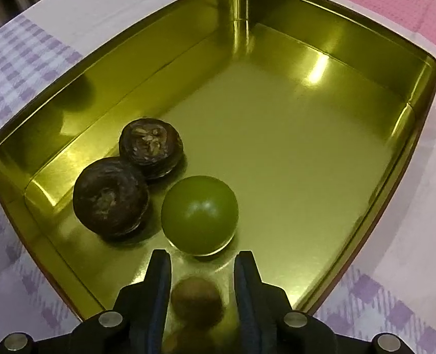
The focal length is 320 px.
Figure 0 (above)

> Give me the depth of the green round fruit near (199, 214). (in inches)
5.3
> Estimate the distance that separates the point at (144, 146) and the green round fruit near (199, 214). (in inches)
2.3
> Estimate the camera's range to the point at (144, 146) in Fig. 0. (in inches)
6.6
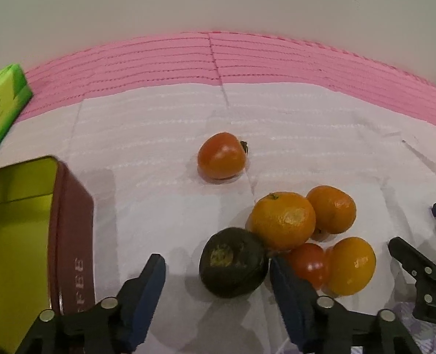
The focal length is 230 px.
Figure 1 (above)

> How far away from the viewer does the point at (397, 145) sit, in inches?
7.9
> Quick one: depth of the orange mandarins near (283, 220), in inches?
4.6
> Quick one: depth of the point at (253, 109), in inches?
8.2
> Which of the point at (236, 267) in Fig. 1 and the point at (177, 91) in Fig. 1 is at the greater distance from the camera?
point at (177, 91) in Fig. 1
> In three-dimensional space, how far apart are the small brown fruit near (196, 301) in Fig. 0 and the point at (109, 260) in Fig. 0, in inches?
2.0
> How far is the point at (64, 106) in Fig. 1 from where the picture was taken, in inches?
8.2
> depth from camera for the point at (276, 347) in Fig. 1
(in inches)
4.2
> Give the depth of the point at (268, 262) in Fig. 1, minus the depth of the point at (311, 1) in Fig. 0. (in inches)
-3.4
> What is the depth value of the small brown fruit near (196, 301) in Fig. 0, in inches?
5.8
